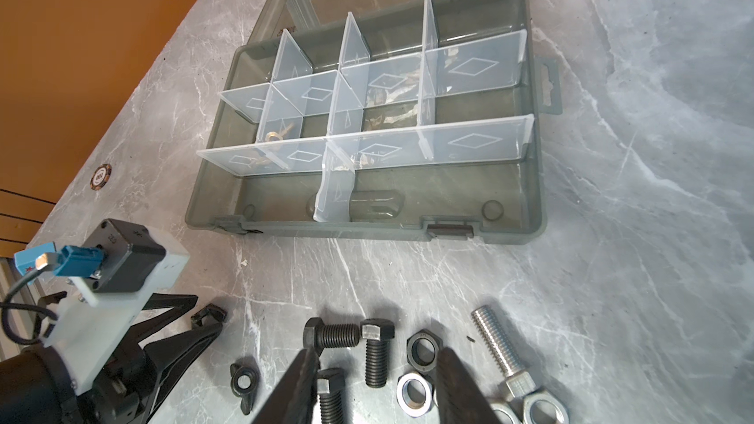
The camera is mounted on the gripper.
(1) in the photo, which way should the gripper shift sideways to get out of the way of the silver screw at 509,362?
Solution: Left.
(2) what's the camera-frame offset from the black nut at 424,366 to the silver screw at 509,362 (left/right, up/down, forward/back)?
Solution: 0.048 metres right, 0.012 metres up and 0.019 metres back.
